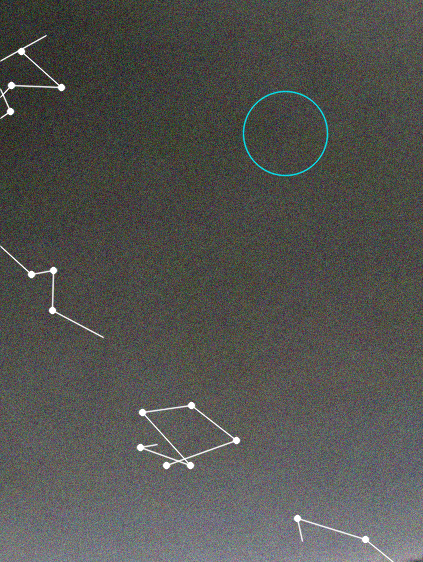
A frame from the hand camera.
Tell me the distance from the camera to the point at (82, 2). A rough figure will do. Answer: 52 millimeters.
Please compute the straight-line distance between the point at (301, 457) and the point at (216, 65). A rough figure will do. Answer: 27 millimeters.
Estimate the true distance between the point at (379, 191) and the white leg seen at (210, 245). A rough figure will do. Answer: 12 millimeters.
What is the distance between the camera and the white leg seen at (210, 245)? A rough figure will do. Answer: 51 millimeters.
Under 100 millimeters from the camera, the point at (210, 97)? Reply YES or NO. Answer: YES.
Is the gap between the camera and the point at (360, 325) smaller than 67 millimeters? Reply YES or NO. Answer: YES.
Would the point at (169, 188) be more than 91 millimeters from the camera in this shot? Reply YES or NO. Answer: NO.
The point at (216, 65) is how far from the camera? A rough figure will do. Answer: 52 millimeters.
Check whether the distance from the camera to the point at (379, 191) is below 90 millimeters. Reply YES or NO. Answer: YES.
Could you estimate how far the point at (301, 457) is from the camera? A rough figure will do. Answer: 53 millimeters.
